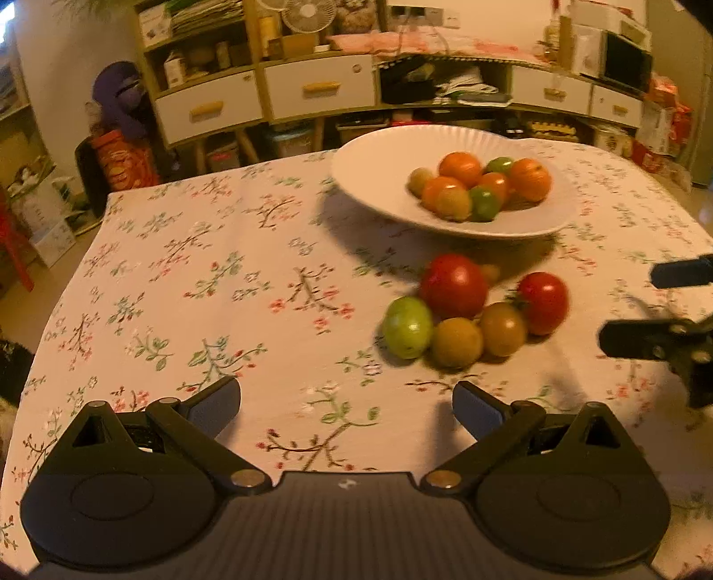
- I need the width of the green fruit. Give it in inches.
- 1.1 inches
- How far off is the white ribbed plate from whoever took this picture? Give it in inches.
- 10.7 inches
